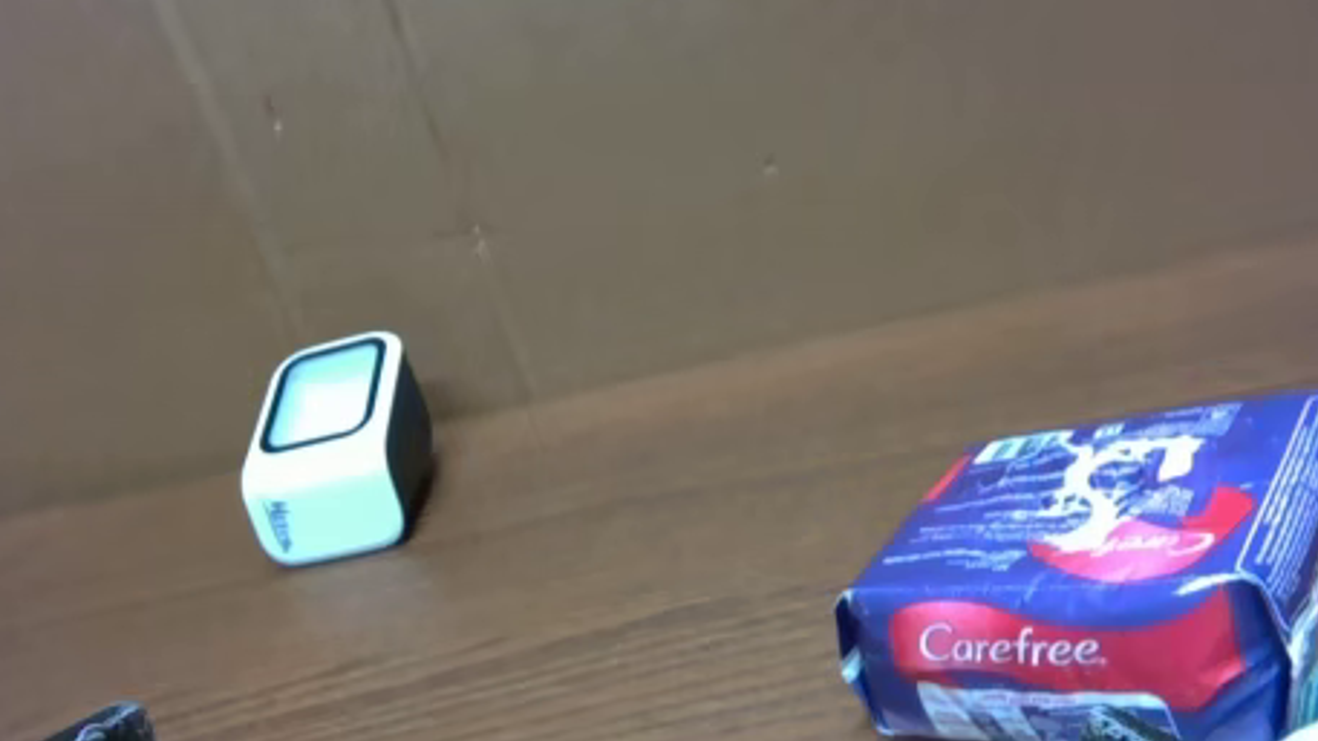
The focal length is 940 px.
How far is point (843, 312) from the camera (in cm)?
61.8
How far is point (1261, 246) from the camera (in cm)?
55.7
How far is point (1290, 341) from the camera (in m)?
0.457
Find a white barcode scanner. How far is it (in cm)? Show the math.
Location: (338, 459)
Edges: (243, 473), (431, 426)
Size in pixels = sqrt((431 - 243)^2 + (473 - 426)^2) = 194 px
Actual size: about 11.4 cm
Depth = focal length * actual size / size in pixels = 940 * 11.4 / 194 = 55.2 cm
